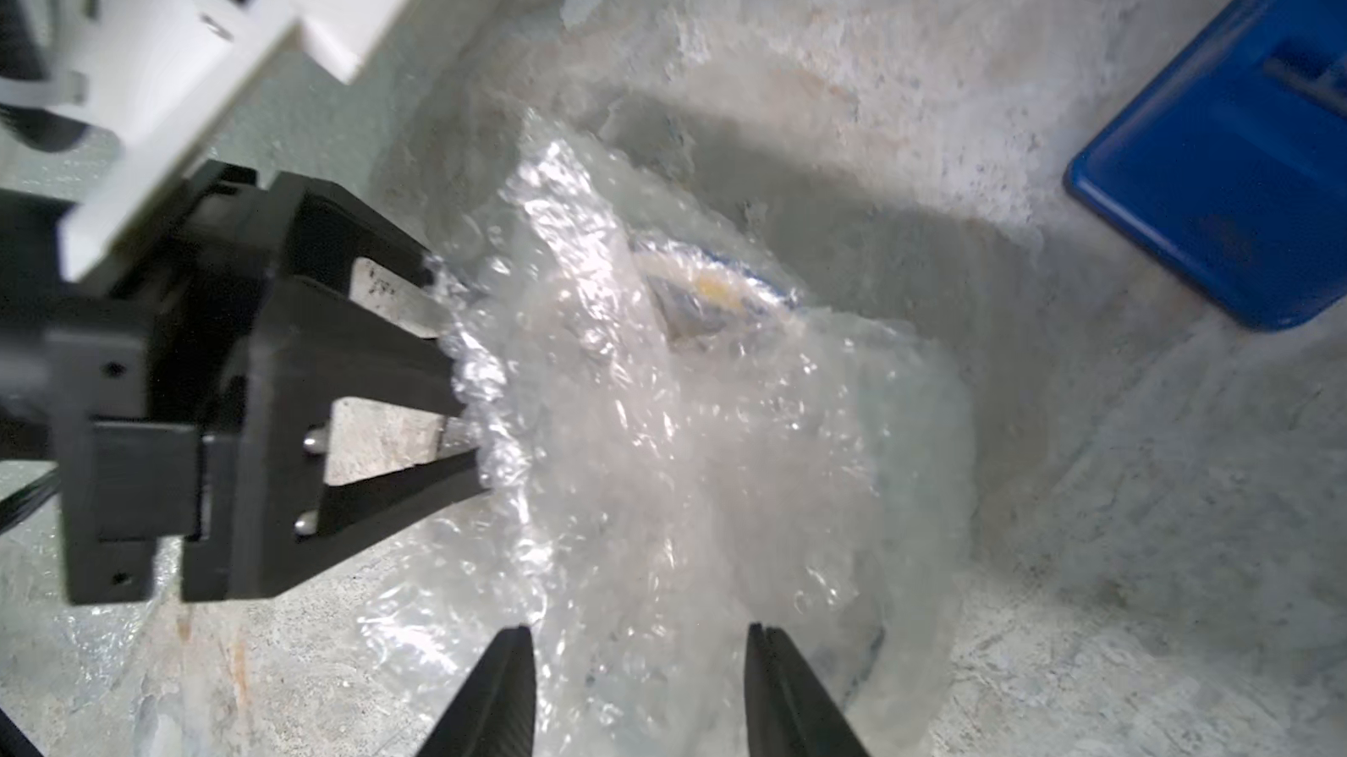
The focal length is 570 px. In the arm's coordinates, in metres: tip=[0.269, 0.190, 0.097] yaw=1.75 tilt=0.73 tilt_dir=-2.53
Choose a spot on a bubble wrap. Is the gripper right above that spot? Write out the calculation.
Bubble wrap: pixel (616, 319)
Going straight down, the gripper lands at: (734, 561)
Gap right in the picture ≈ -0.011 m
Gap up in the picture ≈ 0.060 m
Picture right, in the arm's axes = (cos(yaw), sin(yaw)) = (cos(1.75), sin(1.75)) = (-0.178, 0.984)
Picture up, in the arm's axes = (-sin(yaw), cos(yaw)) = (-0.984, -0.178)
Move = gap right * picture right + gap up * picture up = -0.011 * (-0.178, 0.984) + 0.060 * (-0.984, -0.178) = (-0.057, -0.022) m
Target = tip + move = (0.269, 0.190) + (-0.057, -0.022) = (0.212, 0.168) m
Distance to move = sqrt((-0.057)^2 + (-0.022)^2) = 0.061 m
Lined up (within 0.02 m)? 0.061 >= 0.02, so no
